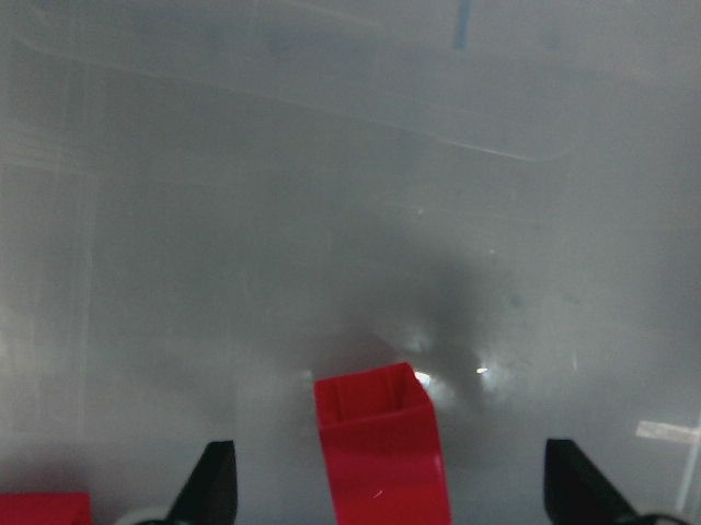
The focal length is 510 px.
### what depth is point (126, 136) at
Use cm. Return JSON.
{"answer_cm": 15}

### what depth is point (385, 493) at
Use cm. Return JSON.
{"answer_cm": 13}

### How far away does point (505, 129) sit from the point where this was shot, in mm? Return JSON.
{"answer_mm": 161}

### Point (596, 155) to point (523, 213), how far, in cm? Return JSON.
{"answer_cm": 3}

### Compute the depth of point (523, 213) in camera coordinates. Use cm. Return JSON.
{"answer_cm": 17}

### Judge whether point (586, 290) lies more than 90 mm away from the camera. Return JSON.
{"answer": true}

